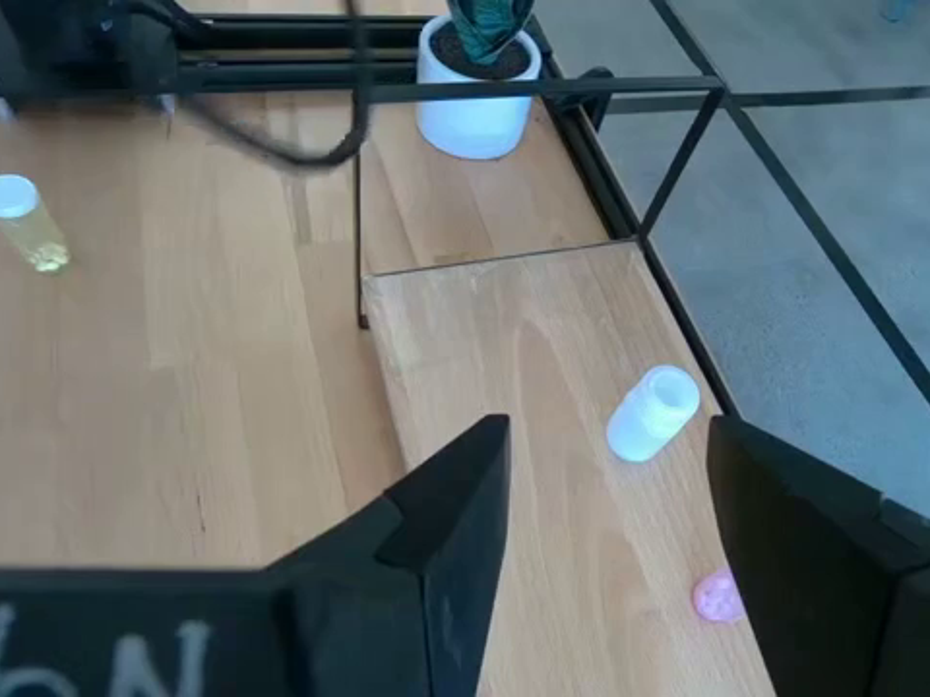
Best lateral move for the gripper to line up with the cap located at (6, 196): left.
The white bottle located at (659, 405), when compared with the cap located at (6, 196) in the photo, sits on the right.
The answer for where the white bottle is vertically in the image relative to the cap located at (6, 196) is down.
